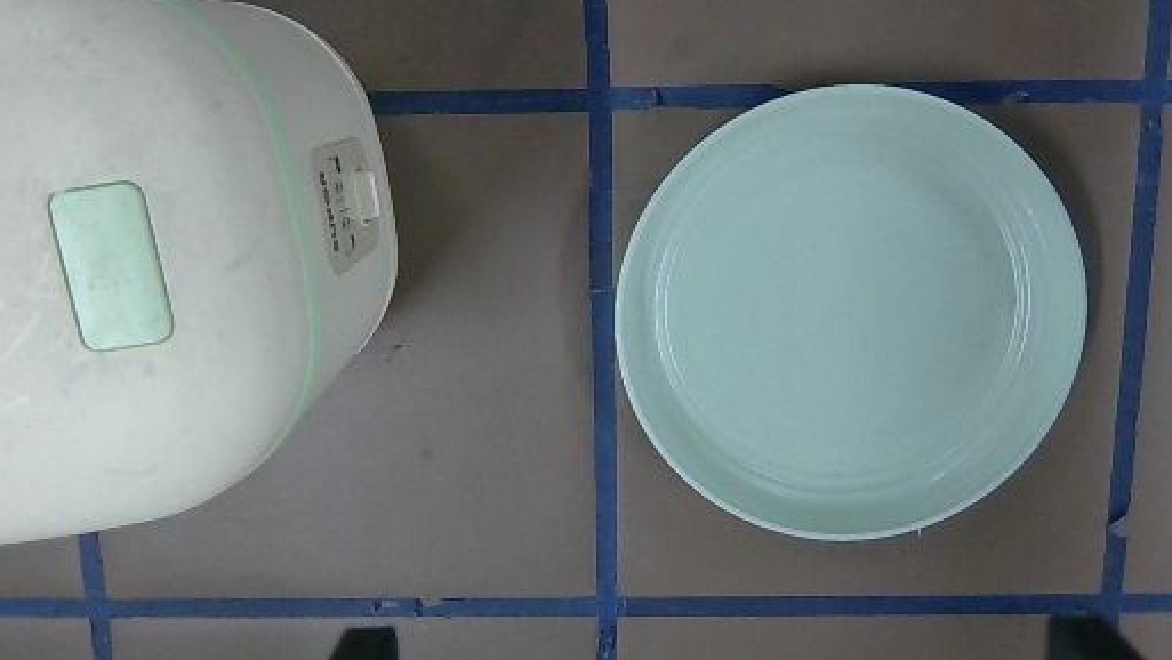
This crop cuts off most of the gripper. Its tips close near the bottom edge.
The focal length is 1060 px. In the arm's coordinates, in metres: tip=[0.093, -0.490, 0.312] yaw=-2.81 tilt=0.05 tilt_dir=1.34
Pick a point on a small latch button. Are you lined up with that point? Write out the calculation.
Small latch button: at (359, 199)
Where the gripper would land: (687, 296)
Error right in the image ~ -0.120 m
Error up in the image ~ 0.051 m
Image right, in the arm's axes = (cos(yaw), sin(yaw)) = (cos(-2.81), sin(-2.81)) = (-0.946, -0.326)
Image up, in the arm's axes = (-sin(yaw), cos(yaw)) = (0.326, -0.946)
Move = error right * image right + error up * image up = -0.120 * (-0.946, -0.326) + 0.051 * (0.326, -0.946) = (0.130, -0.009) m
New position = tip + move = (0.093, -0.490) + (0.130, -0.009) = (0.223, -0.499) m
Length of the move = sqrt(0.130**2 + (-0.009)**2) = 0.130 m
Lined up (within 0.02 m)? 0.130 >= 0.02, so no
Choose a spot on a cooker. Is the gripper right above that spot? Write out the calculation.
Cooker: at (108, 263)
Where the gripper would land: (687, 296)
Error right in the image ~ -0.159 m
Error up in the image ~ 0.042 m
Image right, in the arm's axes = (cos(yaw), sin(yaw)) = (cos(-2.81), sin(-2.81)) = (-0.946, -0.326)
Image up, in the arm's axes = (-sin(yaw), cos(yaw)) = (0.326, -0.946)
Move = error right * image right + error up * image up = -0.159 * (-0.946, -0.326) + 0.042 * (0.326, -0.946) = (0.164, 0.012) m
New position = tip + move = (0.093, -0.490) + (0.164, 0.012) = (0.257, -0.478) m
Length of the move = sqrt(0.164**2 + 0.012**2) = 0.164 m
Lined up (within 0.02 m)? 0.164 >= 0.02, so no
